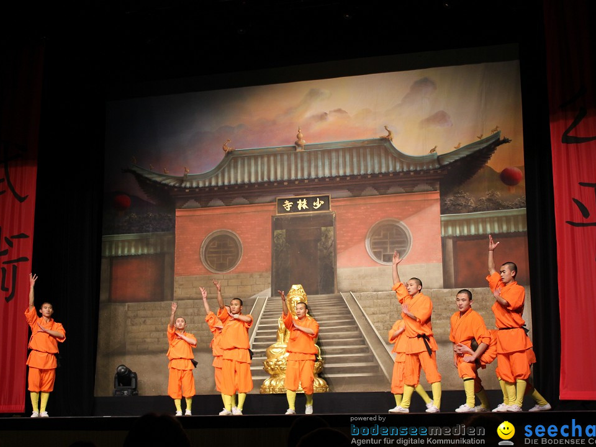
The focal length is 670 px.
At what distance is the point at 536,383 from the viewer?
6.85m

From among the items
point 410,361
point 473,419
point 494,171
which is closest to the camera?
point 473,419

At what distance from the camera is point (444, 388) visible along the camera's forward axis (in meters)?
7.38

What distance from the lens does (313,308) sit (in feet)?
26.3

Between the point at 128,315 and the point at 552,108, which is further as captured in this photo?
the point at 128,315

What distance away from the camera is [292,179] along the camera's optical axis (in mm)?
8314

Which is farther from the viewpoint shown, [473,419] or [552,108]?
[552,108]

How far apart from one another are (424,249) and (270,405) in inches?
97.9

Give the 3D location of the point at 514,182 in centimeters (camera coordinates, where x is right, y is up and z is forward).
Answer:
(243, 46, 755)

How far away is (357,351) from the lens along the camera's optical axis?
778cm

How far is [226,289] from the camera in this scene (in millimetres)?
8285

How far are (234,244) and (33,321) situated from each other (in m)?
2.46

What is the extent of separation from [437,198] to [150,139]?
12.3 feet

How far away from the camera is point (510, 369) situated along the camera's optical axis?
6.15 meters

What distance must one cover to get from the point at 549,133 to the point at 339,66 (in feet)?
8.59

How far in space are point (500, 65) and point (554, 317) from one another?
9.63 feet

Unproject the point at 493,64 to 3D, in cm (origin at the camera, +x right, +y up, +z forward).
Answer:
(225, 184, 775)

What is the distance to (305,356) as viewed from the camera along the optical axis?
683 centimetres

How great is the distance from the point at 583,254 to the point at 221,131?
15.0ft

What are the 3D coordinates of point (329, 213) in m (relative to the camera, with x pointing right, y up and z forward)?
(0.39, 0.12, 8.17)

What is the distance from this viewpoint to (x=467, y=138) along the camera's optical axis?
7.77m

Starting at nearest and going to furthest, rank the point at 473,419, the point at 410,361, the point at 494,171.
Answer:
the point at 473,419, the point at 410,361, the point at 494,171

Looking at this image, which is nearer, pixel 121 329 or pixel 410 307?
pixel 410 307
